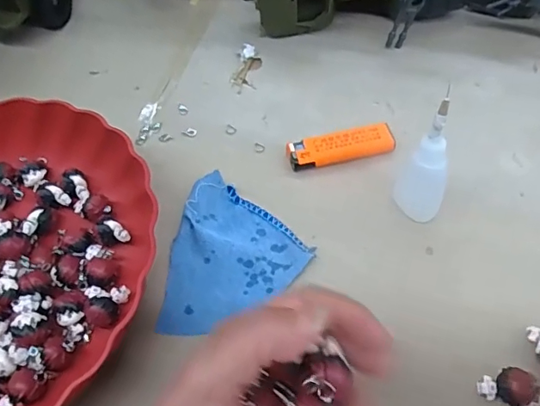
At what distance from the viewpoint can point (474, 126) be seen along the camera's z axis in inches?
15.81

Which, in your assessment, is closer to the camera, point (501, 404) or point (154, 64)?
point (501, 404)

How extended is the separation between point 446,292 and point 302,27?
0.878 ft

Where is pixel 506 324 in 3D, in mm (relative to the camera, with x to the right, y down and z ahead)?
(145, 75, 310)

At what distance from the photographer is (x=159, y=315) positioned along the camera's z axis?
320 mm

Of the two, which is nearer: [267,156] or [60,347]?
[60,347]

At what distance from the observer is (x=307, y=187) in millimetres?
373

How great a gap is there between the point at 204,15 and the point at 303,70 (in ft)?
0.403

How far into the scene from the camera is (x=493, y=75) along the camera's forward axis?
1.409ft

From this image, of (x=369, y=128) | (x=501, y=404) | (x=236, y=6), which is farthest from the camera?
(x=236, y=6)

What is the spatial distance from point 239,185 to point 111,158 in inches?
3.70

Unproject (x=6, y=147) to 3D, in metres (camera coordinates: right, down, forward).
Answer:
(-0.204, -0.043, 0.390)

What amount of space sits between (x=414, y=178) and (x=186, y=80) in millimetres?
218

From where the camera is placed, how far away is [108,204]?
1.161 feet

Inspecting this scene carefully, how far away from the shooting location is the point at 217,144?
39.5 centimetres

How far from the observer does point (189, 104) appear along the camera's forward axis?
0.421m

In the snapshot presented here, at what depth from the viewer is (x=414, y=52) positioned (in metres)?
0.444

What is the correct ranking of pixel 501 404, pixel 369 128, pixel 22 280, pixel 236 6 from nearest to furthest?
pixel 501 404 → pixel 22 280 → pixel 369 128 → pixel 236 6

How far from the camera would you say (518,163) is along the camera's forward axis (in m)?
0.384

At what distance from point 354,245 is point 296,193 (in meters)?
0.058

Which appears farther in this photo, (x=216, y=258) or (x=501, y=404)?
(x=216, y=258)

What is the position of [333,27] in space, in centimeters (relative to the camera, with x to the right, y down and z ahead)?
(5.9, -16.3, 47.0)

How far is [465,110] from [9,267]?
35.7 cm
